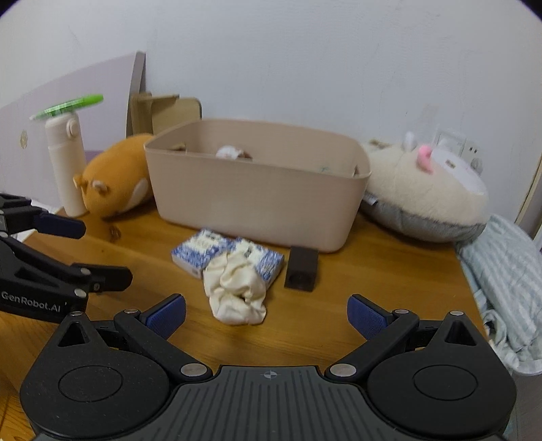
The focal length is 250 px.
<question>Can you tell how far the container located at (300, 189) is from the camera (millimetres)? Leave out the unit.</question>
<answer>261</answer>
<question>Can you tell how far the cream satin scrunchie is from the camera (millimetres)? Leave out the unit.</question>
<answer>226</answer>
<question>Can you tell how far the black block is from the camera (millimetres)? Leave out the unit.</question>
<answer>270</answer>
<question>Between the container located at (300, 189) and the black block located at (304, 259), how far is it (millimetres)? Leave out the unit.</question>
<answer>75</answer>
